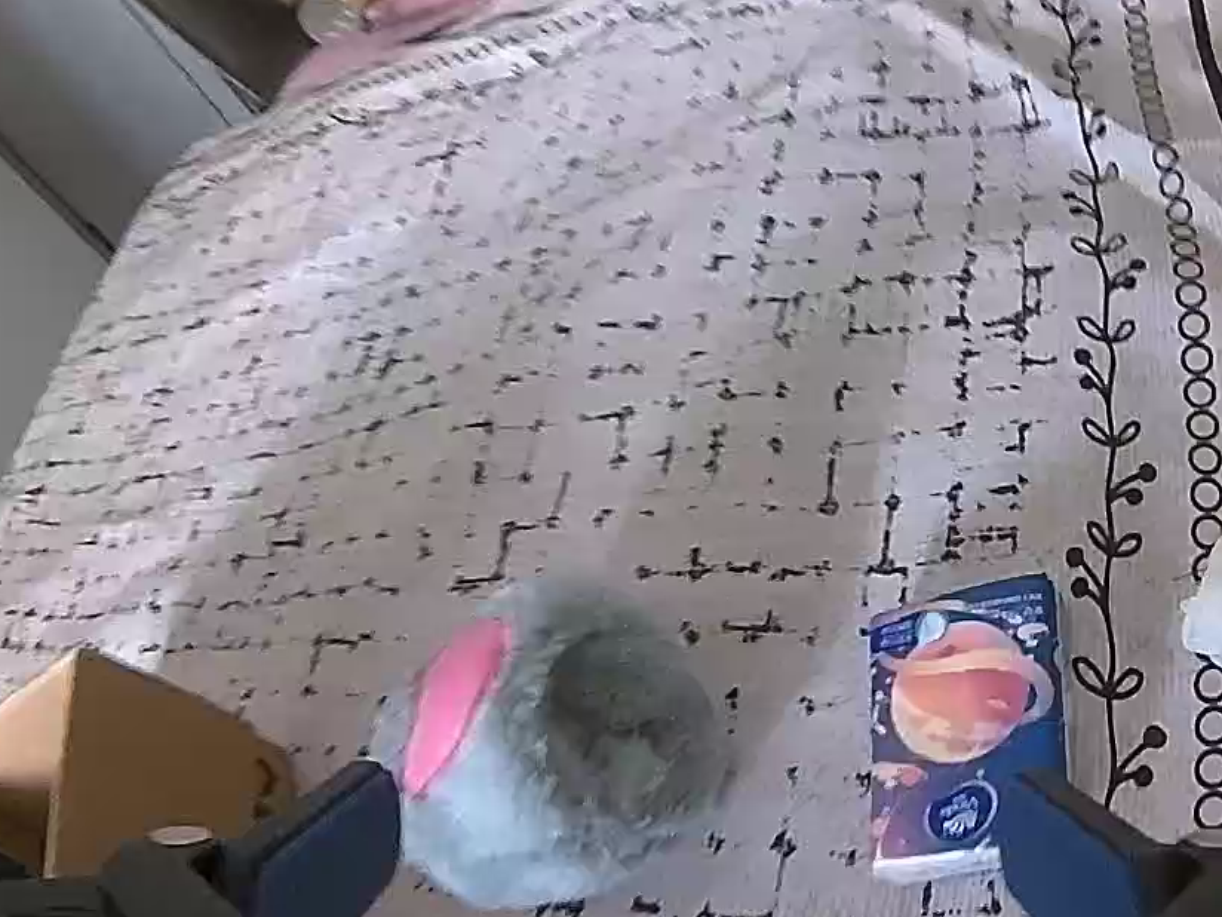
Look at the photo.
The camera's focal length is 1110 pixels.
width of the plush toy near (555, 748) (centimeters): 8.9
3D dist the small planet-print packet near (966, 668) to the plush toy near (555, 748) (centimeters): 10.2
